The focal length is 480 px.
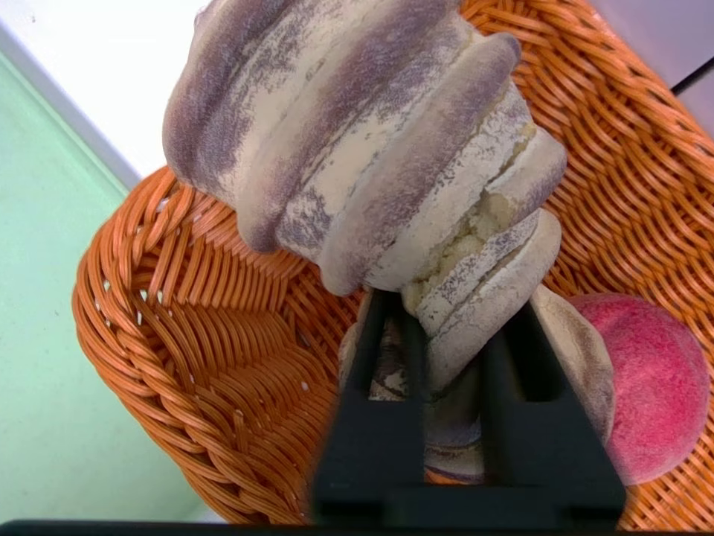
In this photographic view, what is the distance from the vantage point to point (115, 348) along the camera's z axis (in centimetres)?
13.6

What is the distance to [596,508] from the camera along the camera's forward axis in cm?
5.7

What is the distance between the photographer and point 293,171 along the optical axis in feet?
0.265

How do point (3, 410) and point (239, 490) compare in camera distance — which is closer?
point (239, 490)

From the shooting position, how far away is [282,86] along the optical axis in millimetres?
79

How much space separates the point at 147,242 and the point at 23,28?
16.9cm

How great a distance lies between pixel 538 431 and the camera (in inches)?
2.68

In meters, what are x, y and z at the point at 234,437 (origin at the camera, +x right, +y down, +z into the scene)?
(-0.036, 0.050, 0.147)

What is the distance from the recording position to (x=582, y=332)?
103 millimetres

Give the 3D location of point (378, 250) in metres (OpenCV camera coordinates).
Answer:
(0.004, -0.003, 0.082)

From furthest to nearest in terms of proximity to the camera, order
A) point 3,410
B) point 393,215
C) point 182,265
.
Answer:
point 3,410
point 182,265
point 393,215

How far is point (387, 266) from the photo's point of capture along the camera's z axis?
0.275 feet

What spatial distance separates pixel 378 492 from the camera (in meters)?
0.061

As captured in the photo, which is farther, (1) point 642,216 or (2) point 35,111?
(2) point 35,111

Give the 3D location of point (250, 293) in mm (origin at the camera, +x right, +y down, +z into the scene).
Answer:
(-41, 10, 191)

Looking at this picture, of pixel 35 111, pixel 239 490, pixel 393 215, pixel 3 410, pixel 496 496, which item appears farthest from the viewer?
pixel 35 111

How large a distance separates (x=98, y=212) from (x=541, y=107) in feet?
0.651

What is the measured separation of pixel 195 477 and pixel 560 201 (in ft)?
0.588

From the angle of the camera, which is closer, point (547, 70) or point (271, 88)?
point (271, 88)

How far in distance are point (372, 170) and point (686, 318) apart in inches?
7.41

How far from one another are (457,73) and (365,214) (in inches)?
1.05

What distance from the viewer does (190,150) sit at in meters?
0.089

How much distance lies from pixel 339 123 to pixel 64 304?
192 mm
